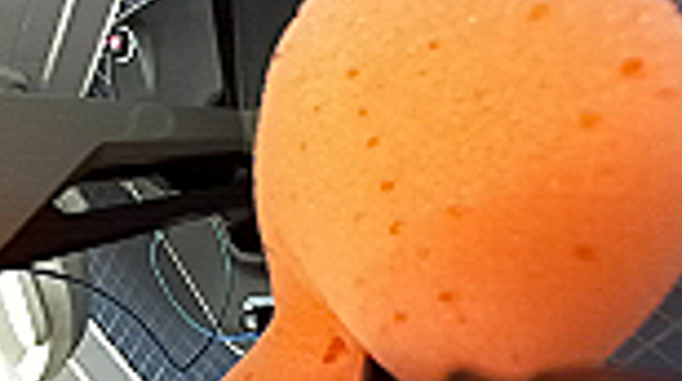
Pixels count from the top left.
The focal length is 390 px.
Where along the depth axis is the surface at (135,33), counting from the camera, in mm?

587 millimeters

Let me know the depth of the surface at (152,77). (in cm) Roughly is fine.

58 centimeters

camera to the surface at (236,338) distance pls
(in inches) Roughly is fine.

20 inches

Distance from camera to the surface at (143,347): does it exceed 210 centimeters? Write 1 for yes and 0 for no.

0

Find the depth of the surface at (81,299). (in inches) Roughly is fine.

23 inches

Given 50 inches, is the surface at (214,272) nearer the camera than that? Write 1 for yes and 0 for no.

1

